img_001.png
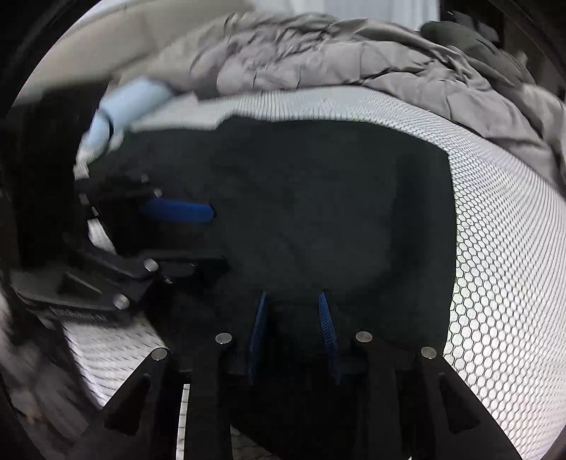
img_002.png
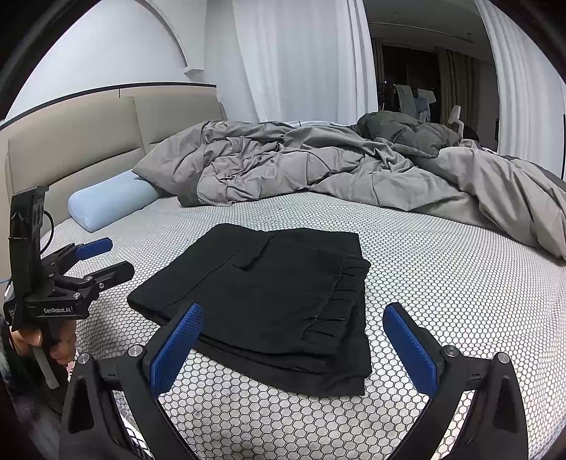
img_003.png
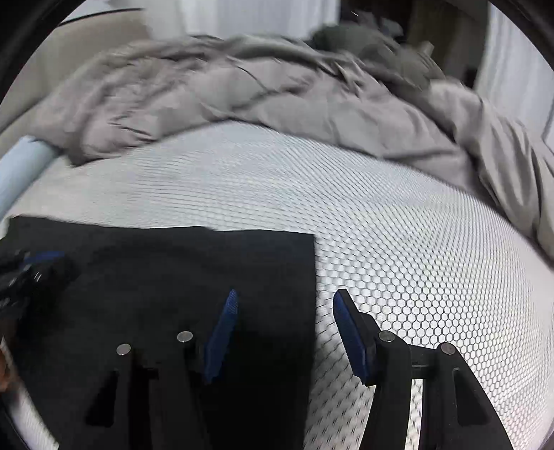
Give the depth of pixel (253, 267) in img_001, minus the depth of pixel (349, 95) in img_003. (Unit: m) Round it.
-0.27 m
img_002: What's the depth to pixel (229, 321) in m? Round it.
0.24 m
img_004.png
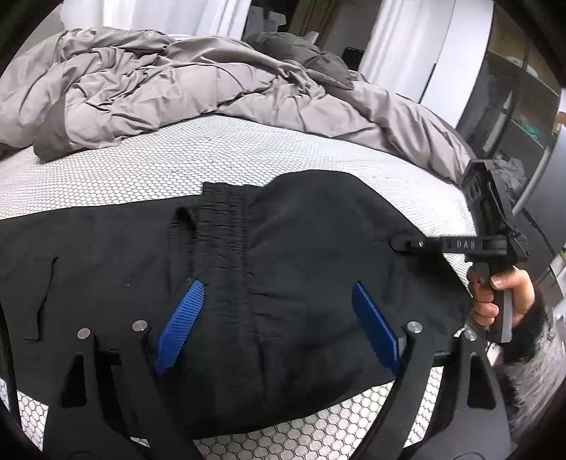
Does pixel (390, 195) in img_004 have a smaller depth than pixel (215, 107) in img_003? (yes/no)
yes
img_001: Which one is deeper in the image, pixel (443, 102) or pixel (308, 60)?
pixel (308, 60)
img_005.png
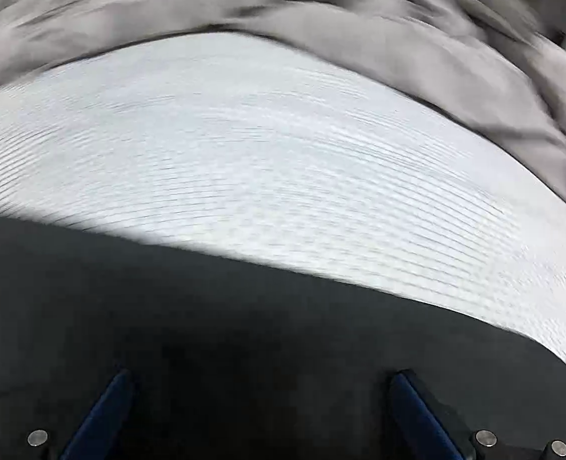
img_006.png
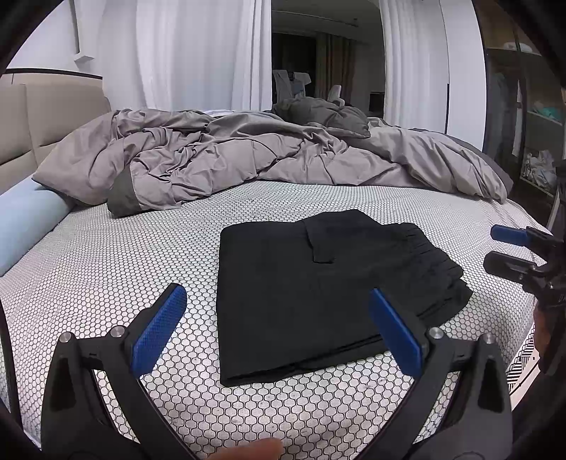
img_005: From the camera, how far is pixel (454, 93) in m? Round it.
0.35 m
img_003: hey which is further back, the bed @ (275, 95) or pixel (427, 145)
the bed @ (275, 95)
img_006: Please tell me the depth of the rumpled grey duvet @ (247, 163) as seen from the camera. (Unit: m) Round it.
0.72 m
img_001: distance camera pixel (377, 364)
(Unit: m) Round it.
0.06 m
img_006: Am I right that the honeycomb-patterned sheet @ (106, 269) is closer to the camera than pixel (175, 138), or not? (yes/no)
yes
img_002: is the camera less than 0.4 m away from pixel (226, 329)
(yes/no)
yes
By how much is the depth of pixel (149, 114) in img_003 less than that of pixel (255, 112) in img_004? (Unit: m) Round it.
0.10 m
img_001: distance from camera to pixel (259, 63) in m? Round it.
0.48 m
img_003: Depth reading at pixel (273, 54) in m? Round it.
0.48 m
